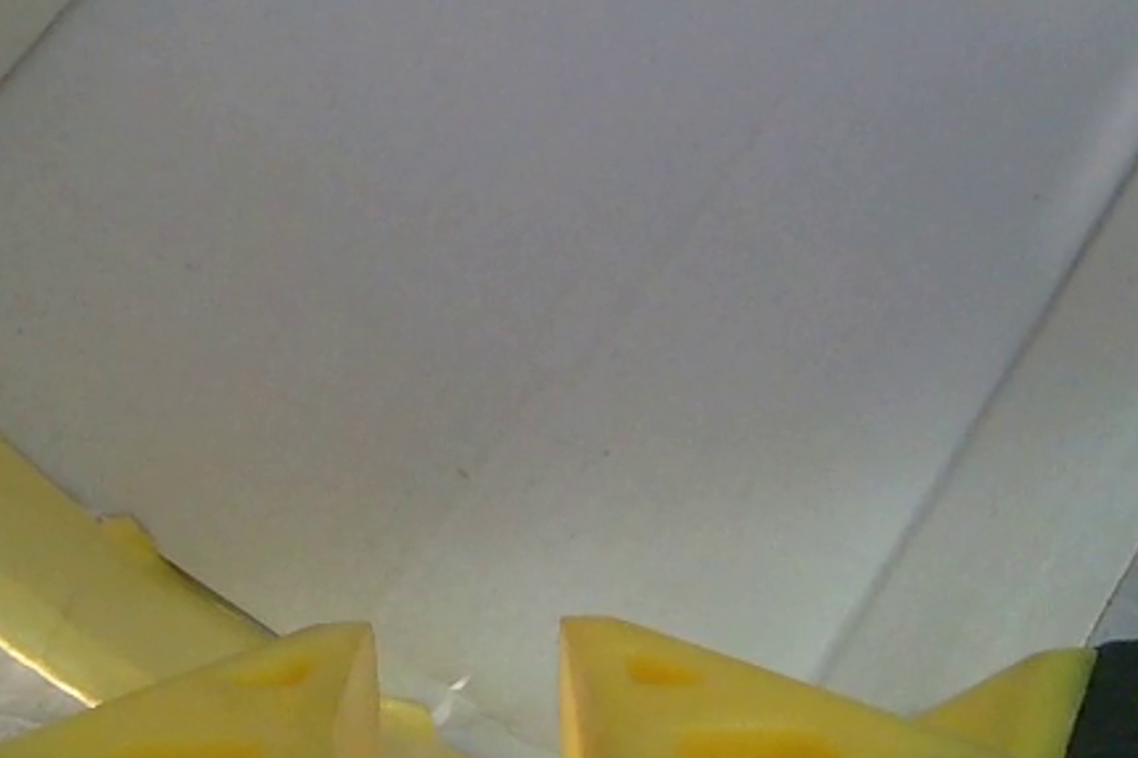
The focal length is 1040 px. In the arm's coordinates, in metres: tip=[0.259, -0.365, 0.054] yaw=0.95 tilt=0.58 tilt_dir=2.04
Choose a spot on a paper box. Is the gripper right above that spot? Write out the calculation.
Paper box: at (513, 154)
Spot straight below the gripper: (375, 587)
Offset right in the picture: about 0.018 m
Offset up in the picture: about 0.054 m
Picture right, in the arm's axes = (cos(yaw), sin(yaw)) = (cos(0.95), sin(0.95)) = (0.582, 0.813)
Picture up, in the arm's axes = (-sin(yaw), cos(yaw)) = (-0.813, 0.582)
Move = offset right * picture right + offset up * picture up = 0.018 * (0.582, 0.813) + 0.054 * (-0.813, 0.582) = (-0.033, 0.046) m
Goal = tip + move = (0.259, -0.365) + (-0.033, 0.046) = (0.226, -0.319) m
Distance to move = sqrt((-0.033)^2 + 0.046^2) = 0.057 m
Lined up (within 0.02 m)? 0.057 >= 0.02, so no
